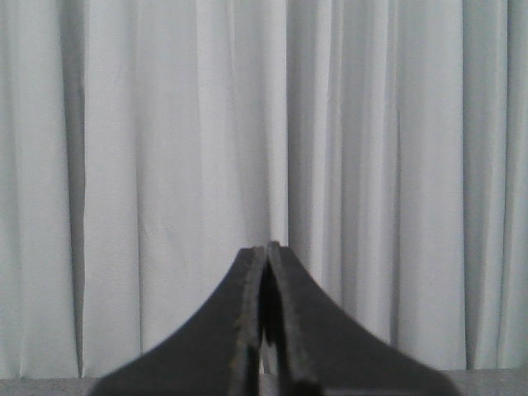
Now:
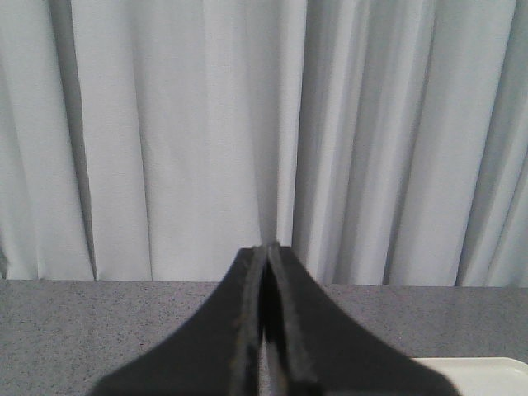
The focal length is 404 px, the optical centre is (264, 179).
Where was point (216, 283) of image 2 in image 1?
hidden
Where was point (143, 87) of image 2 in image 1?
[144, 173]
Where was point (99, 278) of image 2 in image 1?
[85, 375]
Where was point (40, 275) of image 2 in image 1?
[21, 374]
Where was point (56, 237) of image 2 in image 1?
[44, 327]
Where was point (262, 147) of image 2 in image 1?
[254, 225]
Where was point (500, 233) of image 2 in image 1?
[499, 306]
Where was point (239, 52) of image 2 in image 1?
[230, 139]
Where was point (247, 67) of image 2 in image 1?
[237, 151]
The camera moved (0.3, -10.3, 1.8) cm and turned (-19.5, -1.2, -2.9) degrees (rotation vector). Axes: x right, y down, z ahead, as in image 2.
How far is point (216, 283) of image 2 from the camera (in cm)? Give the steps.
In image 1: hidden, so can't triangulate
Depth by eye ≈ 68.4 cm
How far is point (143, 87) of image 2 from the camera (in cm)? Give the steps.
In image 1: (144, 173)
Lens distortion: small
Corrected for the turn = (144, 173) rotated by (19.5, 1.2, 2.9) degrees = (149, 23)
Shift in y = 23 - 87 = -64 px
Pixels from centre = 23 - 179 = -156 px
Depth = (focal length × move down - pixels from centre × move ahead) / shift = (404 × (-10.3) - (-156) × 1.8) / (-64) = (-4161.2 - (-280.8)) / (-64) = -3880.4 / (-64) = 60.6 cm
